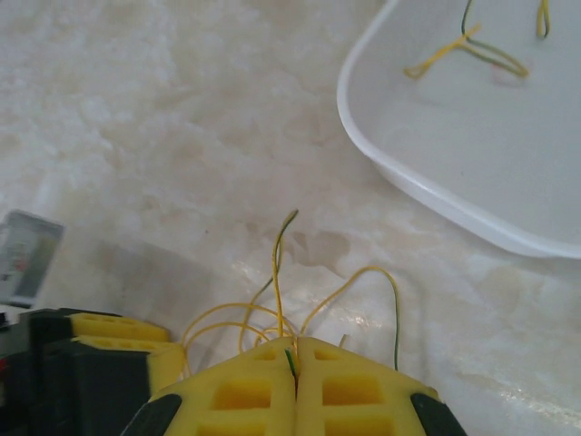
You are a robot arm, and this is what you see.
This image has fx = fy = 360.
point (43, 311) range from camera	21.3 cm
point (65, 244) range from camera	30.3 cm
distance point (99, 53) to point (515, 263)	40.8 cm
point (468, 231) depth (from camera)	21.0 cm
